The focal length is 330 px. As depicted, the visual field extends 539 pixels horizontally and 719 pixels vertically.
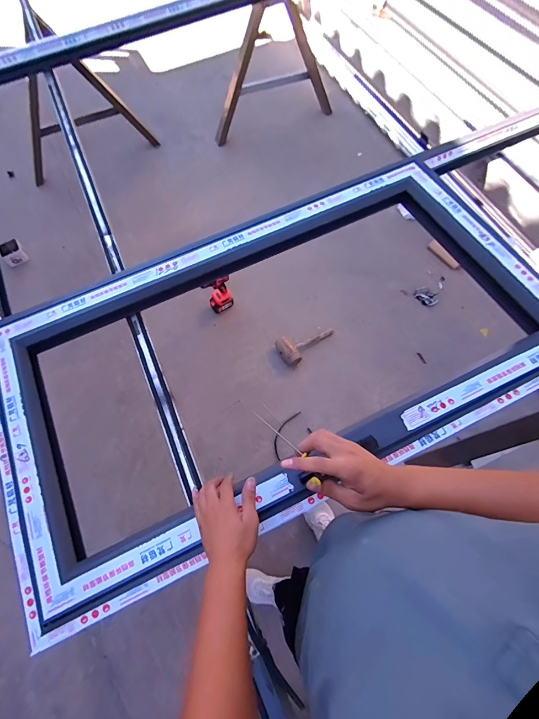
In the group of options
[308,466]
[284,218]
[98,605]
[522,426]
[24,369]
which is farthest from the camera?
[522,426]

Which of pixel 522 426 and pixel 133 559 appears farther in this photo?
pixel 522 426

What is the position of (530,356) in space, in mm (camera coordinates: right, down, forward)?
(579, -4, 782)

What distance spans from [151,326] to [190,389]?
0.373m

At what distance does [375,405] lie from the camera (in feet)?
5.544

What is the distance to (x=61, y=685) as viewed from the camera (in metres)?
1.123

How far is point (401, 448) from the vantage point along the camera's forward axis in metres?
0.688

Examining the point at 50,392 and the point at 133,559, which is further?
the point at 50,392

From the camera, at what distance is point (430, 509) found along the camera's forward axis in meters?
0.426

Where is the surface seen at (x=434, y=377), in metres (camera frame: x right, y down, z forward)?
(0.875, 0.102, 1.829)

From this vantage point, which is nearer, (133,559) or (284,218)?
(133,559)

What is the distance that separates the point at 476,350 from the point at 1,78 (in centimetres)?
267.3

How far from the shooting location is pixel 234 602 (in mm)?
404

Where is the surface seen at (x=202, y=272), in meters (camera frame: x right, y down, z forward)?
(-0.188, -0.240, 0.921)

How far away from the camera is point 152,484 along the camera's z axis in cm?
153.0

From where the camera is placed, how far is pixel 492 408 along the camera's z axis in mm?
737

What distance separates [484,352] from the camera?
1.897 m

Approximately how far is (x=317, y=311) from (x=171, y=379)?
971mm

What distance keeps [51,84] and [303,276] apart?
1.489 m

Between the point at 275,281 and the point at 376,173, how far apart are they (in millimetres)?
1080

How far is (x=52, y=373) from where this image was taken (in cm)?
145.0

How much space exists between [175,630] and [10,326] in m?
1.440

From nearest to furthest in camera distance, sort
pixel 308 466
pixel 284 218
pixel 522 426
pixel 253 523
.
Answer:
1. pixel 308 466
2. pixel 253 523
3. pixel 284 218
4. pixel 522 426
